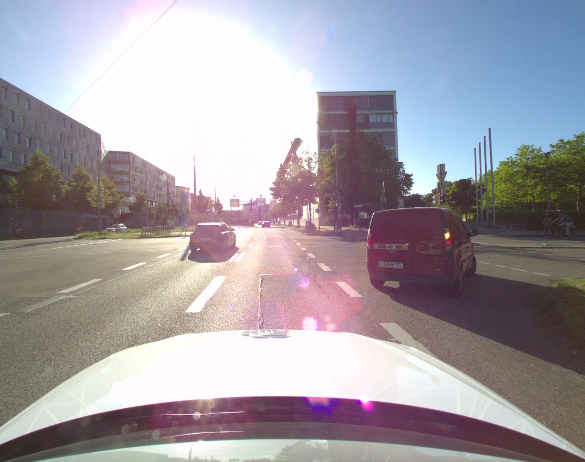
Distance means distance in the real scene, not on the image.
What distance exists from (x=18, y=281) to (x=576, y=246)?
22.3 m

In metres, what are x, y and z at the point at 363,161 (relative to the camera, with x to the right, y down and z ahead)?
(10.83, -10.89, 47.65)

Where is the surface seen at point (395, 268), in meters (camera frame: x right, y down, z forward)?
(1.95, 0.71, 6.03)

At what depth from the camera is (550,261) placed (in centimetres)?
1108

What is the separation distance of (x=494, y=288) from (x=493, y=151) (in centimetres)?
3062

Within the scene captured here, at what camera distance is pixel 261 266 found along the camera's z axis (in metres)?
9.62

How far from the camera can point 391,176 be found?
46.3 m

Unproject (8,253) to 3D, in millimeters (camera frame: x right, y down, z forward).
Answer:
(-14597, 1185, 13609)

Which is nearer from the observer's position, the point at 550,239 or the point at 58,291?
the point at 58,291

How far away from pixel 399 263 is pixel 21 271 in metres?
11.1

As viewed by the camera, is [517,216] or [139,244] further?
[517,216]

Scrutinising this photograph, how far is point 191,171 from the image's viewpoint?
1306 inches

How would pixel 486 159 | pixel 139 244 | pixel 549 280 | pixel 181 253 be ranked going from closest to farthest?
pixel 549 280 → pixel 181 253 → pixel 139 244 → pixel 486 159

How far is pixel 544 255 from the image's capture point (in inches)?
503

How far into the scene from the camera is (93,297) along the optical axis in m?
5.66

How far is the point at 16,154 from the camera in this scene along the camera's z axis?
163 feet

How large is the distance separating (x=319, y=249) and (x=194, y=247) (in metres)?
6.26

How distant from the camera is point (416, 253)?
5.88 metres

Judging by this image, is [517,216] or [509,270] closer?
[509,270]

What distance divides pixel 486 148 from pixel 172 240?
34.5 meters

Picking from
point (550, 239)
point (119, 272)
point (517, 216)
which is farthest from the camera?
point (517, 216)

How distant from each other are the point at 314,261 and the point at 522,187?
57.3 m

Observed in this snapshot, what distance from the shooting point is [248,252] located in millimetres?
13565
